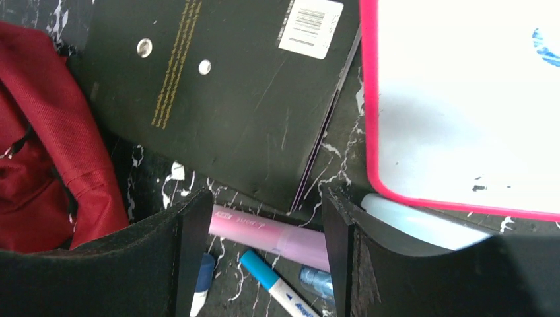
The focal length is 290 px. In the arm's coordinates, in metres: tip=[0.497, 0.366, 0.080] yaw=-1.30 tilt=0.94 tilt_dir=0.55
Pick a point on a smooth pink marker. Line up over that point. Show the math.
Smooth pink marker: at (264, 235)
Going straight down, the gripper lands at: (289, 189)
Offset right in the picture ~ -0.018 m
Offset up in the picture ~ -0.031 m
Picture right, in the arm's axes = (cos(yaw), sin(yaw)) = (cos(-1.30), sin(-1.30)) = (0.267, -0.964)
Picture up, in the arm's axes = (-sin(yaw), cos(yaw)) = (0.964, 0.267)
Move = offset right * picture right + offset up * picture up = -0.018 * (0.267, -0.964) + (-0.031) * (0.964, 0.267) = (-0.035, 0.009) m
New position = tip + move = (0.497, 0.366) + (-0.035, 0.009) = (0.462, 0.375) m
Length of the move = sqrt((-0.035)**2 + 0.009**2) = 0.036 m
Lined up before the move (within 0.02 m)? 0.036 >= 0.02, so no
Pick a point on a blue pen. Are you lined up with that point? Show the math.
Blue pen: at (271, 281)
Going straight down, the gripper lands at: (289, 189)
Offset right in the picture ~ -0.018 m
Offset up in the picture ~ -0.066 m
Picture right, in the arm's axes = (cos(yaw), sin(yaw)) = (cos(-1.30), sin(-1.30)) = (0.267, -0.964)
Picture up, in the arm's axes = (-sin(yaw), cos(yaw)) = (0.964, 0.267)
Move = offset right * picture right + offset up * picture up = -0.018 * (0.267, -0.964) + (-0.066) * (0.964, 0.267) = (-0.068, 0.000) m
New position = tip + move = (0.497, 0.366) + (-0.068, 0.000) = (0.429, 0.366) m
Length of the move = sqrt((-0.068)**2 + 0.000**2) = 0.068 m
Lined up (within 0.02 m)? 0.068 >= 0.02, so no
